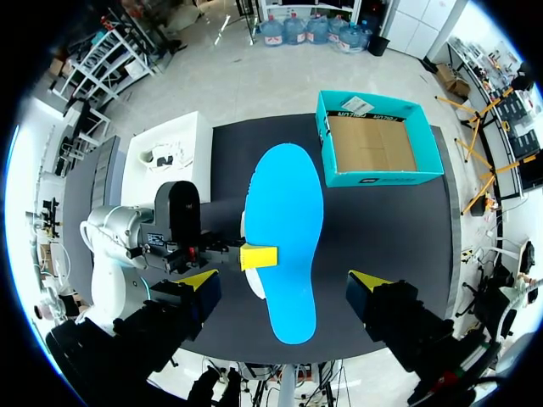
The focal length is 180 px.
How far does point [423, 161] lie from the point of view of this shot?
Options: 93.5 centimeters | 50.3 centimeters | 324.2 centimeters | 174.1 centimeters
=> 50.3 centimeters
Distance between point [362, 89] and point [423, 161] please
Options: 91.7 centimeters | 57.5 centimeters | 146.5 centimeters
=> 146.5 centimeters
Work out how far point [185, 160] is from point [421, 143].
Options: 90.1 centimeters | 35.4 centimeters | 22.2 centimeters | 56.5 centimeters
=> 90.1 centimeters
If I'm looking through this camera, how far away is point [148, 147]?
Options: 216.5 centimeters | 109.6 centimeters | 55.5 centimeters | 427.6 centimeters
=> 55.5 centimeters
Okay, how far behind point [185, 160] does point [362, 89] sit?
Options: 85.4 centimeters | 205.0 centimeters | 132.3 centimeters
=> 85.4 centimeters
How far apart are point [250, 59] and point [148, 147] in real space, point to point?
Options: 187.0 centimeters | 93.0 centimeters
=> 187.0 centimeters
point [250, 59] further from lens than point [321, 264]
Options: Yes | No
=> Yes
